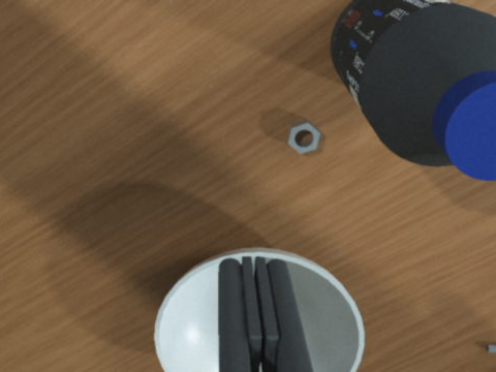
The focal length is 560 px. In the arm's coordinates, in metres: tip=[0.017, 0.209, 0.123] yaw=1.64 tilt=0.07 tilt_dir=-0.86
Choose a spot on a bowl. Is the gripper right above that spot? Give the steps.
Bowl: at (316, 303)
Going straight down, the gripper lands at: (251, 80)
Offset right in the image ≈ 0.047 m
Offset up in the image ≈ -0.141 m
Image right, in the arm's axes = (cos(yaw), sin(yaw)) = (cos(1.64), sin(1.64)) = (-0.069, 0.998)
Image up, in the arm's axes = (-sin(yaw), cos(yaw)) = (-0.998, -0.069)
Move = offset right × image right + offset up × image up = 0.047 × (-0.069, 0.998) + (-0.141) × (-0.998, -0.069) = (0.137, 0.057) m
New position = tip + move = (0.017, 0.209) + (0.137, 0.057) = (0.154, 0.266) m
Distance to move = √(0.137² + 0.057²) = 0.148 m
Lined up (within 0.02 m)? 0.148 ≥ 0.02, so no
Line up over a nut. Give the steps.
Nut: at (305, 145)
Going straight down, the gripper lands at: (251, 80)
Offset right in the image ≈ 0.032 m
Offset up in the image ≈ -0.035 m
Image right, in the arm's axes = (cos(yaw), sin(yaw)) = (cos(1.64), sin(1.64)) = (-0.069, 0.998)
Image up, in the arm's axes = (-sin(yaw), cos(yaw)) = (-0.998, -0.069)
Move = offset right × image right + offset up × image up = 0.032 × (-0.069, 0.998) + (-0.035) × (-0.998, -0.069) = (0.033, 0.034) m
New position = tip + move = (0.017, 0.209) + (0.033, 0.034) = (0.050, 0.243) m
Distance to move = √(0.033² + 0.034²) = 0.047 m
Lined up before the move (within 0.02 m)? 0.047 ≥ 0.02, so no
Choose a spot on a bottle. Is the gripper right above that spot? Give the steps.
Bottle: at (441, 84)
Going straight down, the gripper lands at: (251, 80)
Offset right in the image ≈ 0.057 m
Offset up in the image ≈ 0.031 m
Image right, in the arm's axes = (cos(yaw), sin(yaw)) = (cos(1.64), sin(1.64)) = (-0.069, 0.998)
Image up, in the arm's axes = (-sin(yaw), cos(yaw)) = (-0.998, -0.069)
Move = offset right × image right + offset up × image up = 0.057 × (-0.069, 0.998) + 0.031 × (-0.998, -0.069) = (-0.035, 0.055) m
New position = tip + move = (0.017, 0.209) + (-0.035, 0.055) = (-0.018, 0.264) m
Distance to move = √((-0.035)² + 0.055²) = 0.065 m
Lined up (within 0.02 m)? 0.065 ≥ 0.02, so no
